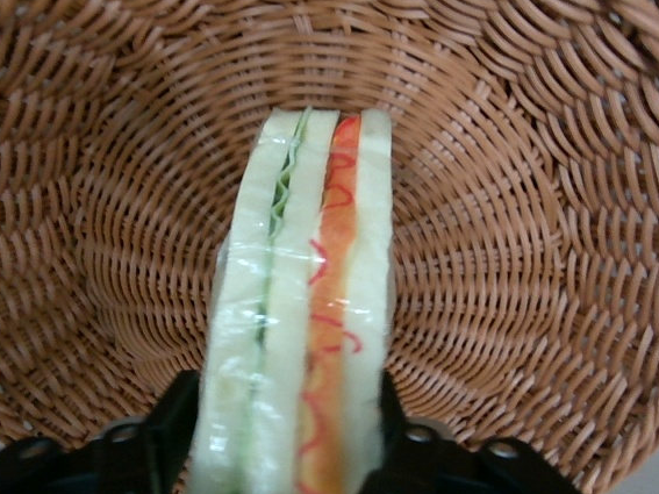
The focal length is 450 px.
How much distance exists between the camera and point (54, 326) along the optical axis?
205 mm

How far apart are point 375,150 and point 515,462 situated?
102 millimetres

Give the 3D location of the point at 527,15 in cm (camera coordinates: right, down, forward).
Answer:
(6.4, -7.5, 14.6)

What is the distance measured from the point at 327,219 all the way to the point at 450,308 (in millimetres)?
91

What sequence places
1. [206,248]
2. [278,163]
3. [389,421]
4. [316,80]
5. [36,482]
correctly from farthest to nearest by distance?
1. [206,248]
2. [316,80]
3. [278,163]
4. [389,421]
5. [36,482]

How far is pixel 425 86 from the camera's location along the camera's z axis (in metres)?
0.171

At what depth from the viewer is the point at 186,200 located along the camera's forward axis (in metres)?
0.197

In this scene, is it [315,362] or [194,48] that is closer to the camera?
[315,362]

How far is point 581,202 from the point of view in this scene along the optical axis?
0.590ft

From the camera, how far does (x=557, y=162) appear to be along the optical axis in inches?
7.07

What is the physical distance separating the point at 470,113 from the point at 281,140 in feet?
0.242

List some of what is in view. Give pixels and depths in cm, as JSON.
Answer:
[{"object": "sandwich", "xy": [300, 331], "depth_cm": 12.7}]

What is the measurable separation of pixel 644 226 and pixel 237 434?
154mm

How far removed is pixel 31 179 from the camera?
178mm

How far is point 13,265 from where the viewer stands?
186 millimetres

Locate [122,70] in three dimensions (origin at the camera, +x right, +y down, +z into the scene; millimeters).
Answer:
(-80, -69, 172)

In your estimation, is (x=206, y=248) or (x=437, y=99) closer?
(x=437, y=99)

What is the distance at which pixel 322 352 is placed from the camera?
126 mm
